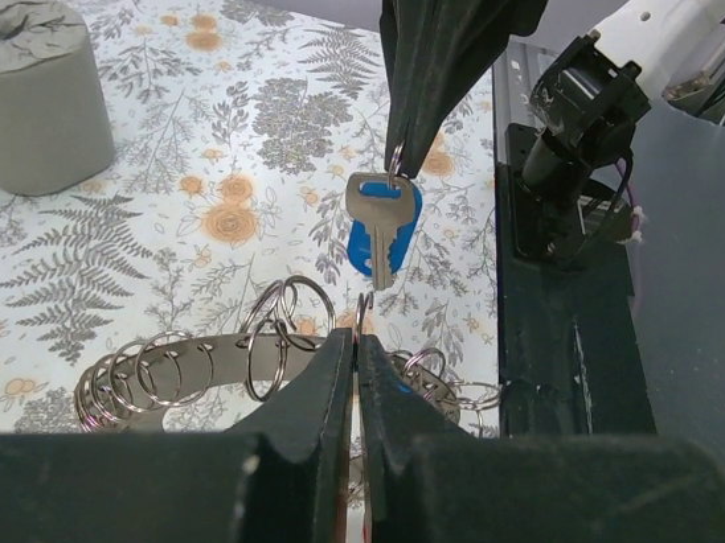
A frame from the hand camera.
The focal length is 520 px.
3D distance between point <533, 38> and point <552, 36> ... 24 millimeters
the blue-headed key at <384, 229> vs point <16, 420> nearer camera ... the blue-headed key at <384, 229>
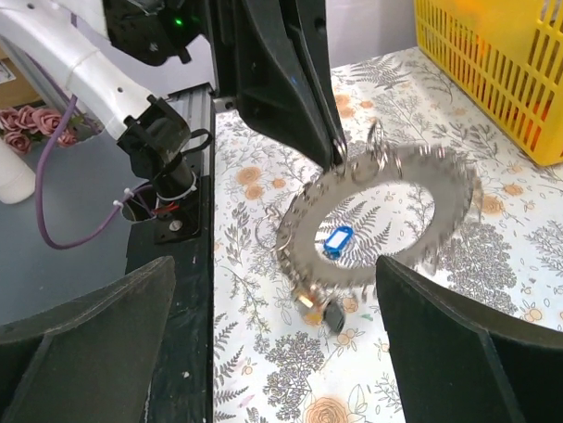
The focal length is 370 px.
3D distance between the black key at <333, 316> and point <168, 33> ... 297 millimeters
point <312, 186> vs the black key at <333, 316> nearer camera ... point <312, 186>
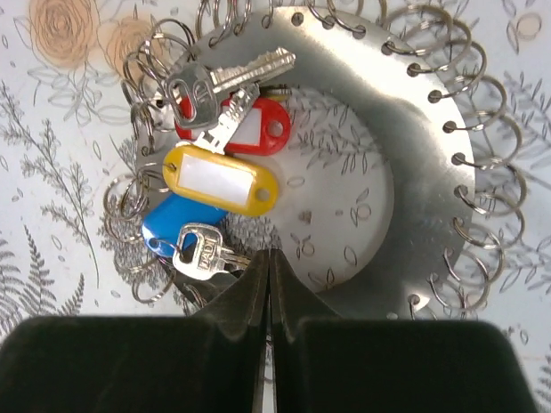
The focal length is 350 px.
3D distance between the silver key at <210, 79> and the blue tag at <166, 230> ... 65 millimeters
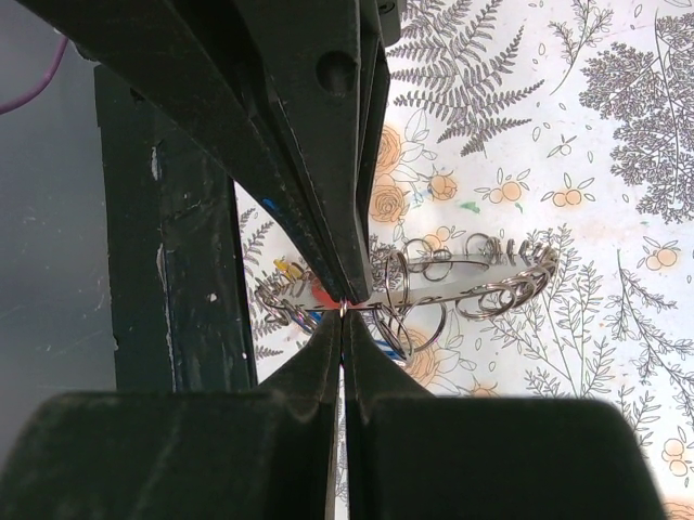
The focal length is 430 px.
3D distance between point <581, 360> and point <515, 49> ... 208 millimeters
